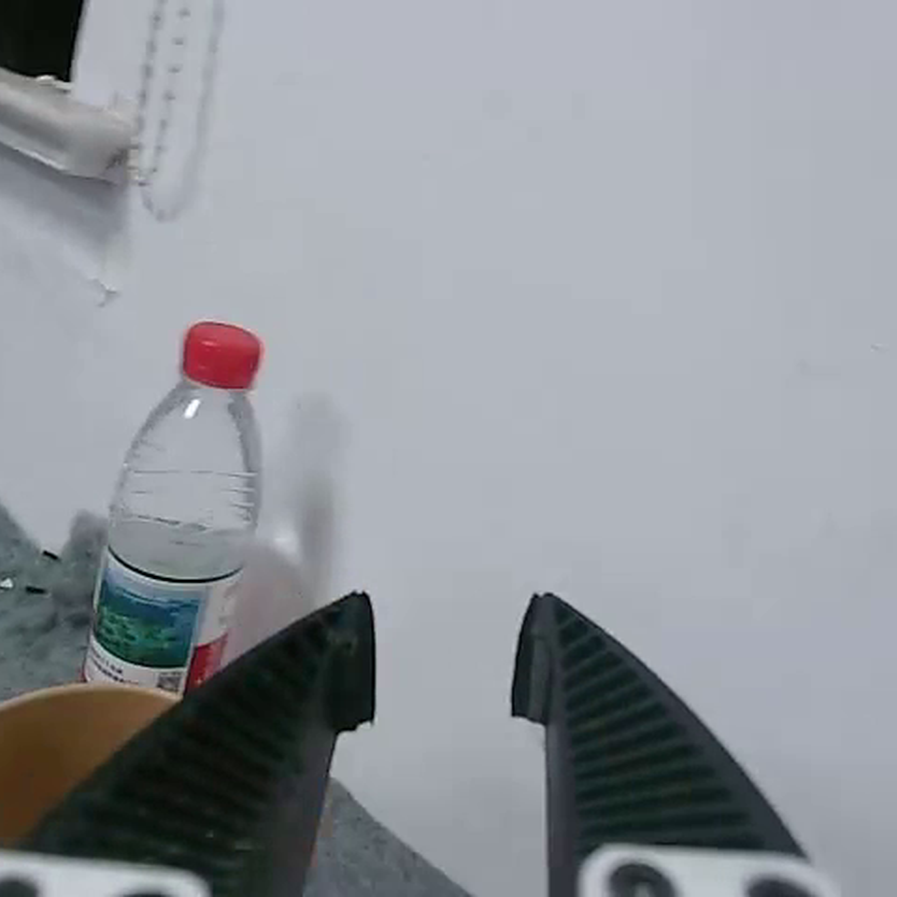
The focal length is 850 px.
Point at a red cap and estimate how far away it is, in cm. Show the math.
Location: (221, 354)
Endpoints: (182, 350), (259, 361)
Size in pixels = √((259 − 182)² + (361 − 350)²) = 78 px
Actual size ≈ 2.9 cm
Distance = focal length × actual size ÷ size in pixels = 850 × 2.9 ÷ 78 = 31.6 cm
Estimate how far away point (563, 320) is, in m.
0.345
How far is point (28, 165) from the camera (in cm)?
49.2
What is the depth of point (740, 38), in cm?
29.4
